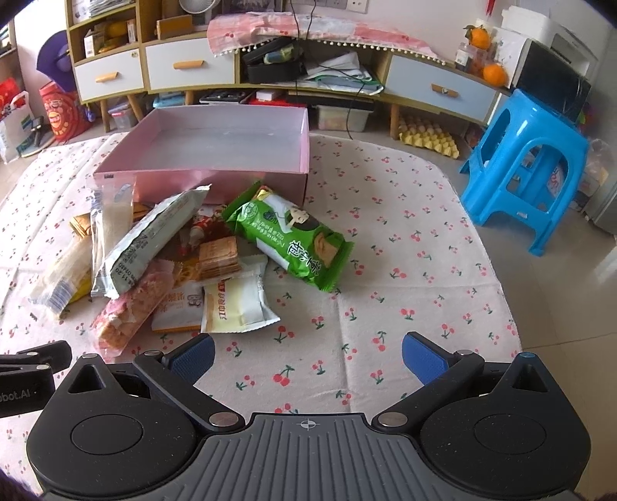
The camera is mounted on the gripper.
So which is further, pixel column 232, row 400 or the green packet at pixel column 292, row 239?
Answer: the green packet at pixel column 292, row 239
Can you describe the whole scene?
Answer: A table covered with a white cloth printed with red cherries holds a pink box and a heap of packets in green, silver, cream and other colours. Behind it is furniture with pale drawers and a shelf holding various household items, and a blue plastic stool stands on the tiled floor to the right. Parts of a black gripper fill the bottom of the view.
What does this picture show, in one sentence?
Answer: A black gripper reaches over a table with a cherry-patterned cloth, where a pile of wrapped packets lies in front of an open pink box.
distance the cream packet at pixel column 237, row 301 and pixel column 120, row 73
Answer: 45 in
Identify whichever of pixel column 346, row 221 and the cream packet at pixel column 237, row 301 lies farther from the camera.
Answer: pixel column 346, row 221
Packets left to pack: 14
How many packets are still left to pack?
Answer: 14 packets
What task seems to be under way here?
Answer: It looks like wrapped packets are being sorted or packed into a box.
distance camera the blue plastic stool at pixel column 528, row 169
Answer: 34 in
